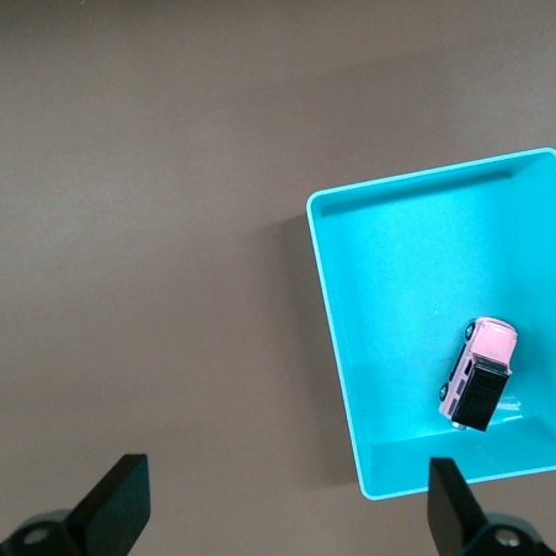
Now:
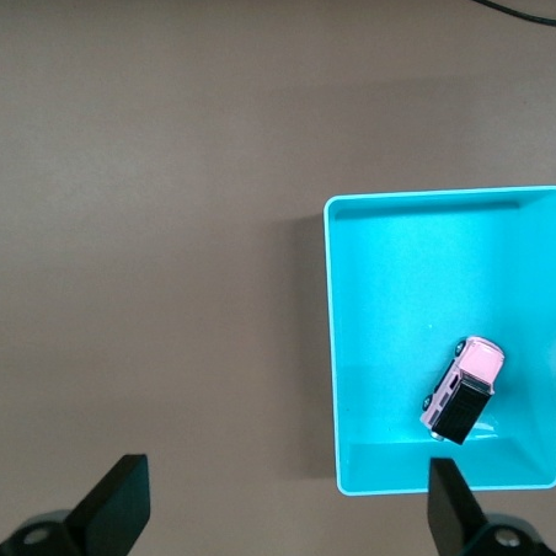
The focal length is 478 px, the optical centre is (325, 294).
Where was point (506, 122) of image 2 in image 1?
[485, 89]
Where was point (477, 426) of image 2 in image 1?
[500, 409]
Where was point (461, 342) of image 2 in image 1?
[471, 325]
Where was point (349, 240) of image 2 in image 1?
[340, 235]
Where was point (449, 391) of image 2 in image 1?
[465, 377]
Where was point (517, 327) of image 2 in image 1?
[526, 301]
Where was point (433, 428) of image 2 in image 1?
[453, 418]
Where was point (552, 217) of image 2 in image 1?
[547, 181]
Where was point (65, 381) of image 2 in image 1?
[71, 420]
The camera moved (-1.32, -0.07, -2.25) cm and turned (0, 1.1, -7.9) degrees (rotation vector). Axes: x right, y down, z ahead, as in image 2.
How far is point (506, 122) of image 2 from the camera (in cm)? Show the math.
Match in image 1: (485, 89)
Lens distortion: small
Corrected for the turn = (485, 89) rotated by (0, -1.1, 7.9) degrees = (501, 114)
Disparity in y = 114 - 122 = -8 px, too small to triangulate
Depth ~ 54.2 cm
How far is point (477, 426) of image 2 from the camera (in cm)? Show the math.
Match in image 1: (500, 409)
Lens distortion: small
Corrected for the turn = (500, 409) rotated by (0, -1.1, 7.9) degrees = (472, 430)
Disparity in x = 472 - 477 = -5 px, too small to triangulate
Depth ~ 60.3 cm
